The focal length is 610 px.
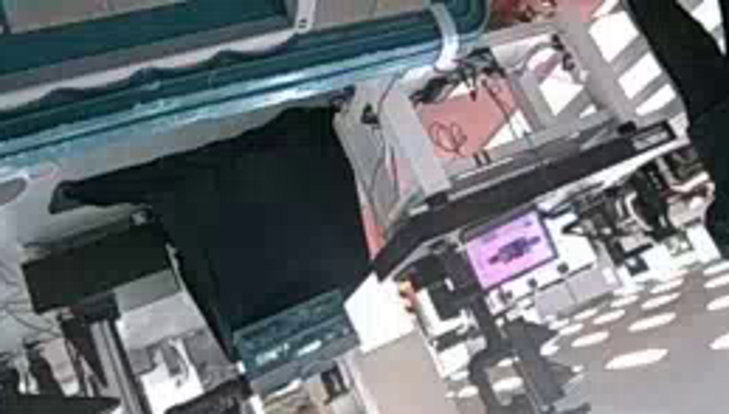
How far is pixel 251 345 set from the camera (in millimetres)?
2385

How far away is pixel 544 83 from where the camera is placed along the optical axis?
108.80 inches

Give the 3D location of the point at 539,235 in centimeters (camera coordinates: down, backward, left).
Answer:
(10.6, -226.0, -66.0)

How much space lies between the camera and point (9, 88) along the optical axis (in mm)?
303

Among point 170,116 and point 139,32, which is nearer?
point 170,116

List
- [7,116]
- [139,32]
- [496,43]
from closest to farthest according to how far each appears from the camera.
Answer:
1. [7,116]
2. [139,32]
3. [496,43]

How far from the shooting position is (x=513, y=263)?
222.3 cm

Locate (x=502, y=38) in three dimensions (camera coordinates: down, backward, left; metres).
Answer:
(-0.661, -2.327, -0.540)

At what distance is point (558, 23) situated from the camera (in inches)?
95.90

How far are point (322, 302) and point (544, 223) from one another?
0.953 m

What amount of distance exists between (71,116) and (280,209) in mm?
2382

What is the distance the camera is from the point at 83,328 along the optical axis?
9.298 feet

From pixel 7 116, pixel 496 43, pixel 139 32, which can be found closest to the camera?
pixel 7 116

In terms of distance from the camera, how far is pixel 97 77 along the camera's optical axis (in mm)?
314

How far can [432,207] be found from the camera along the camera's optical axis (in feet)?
6.817

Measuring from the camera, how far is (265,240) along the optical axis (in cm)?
248.3

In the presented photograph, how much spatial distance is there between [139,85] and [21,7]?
215 mm

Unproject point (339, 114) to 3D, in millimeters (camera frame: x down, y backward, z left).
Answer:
(-394, -2586, 100)

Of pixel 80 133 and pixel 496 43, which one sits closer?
pixel 80 133

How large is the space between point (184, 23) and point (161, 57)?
24 millimetres

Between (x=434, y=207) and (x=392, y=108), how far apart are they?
37.9 centimetres

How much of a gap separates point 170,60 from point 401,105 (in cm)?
185.9

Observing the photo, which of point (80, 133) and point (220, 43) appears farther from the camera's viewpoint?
point (220, 43)
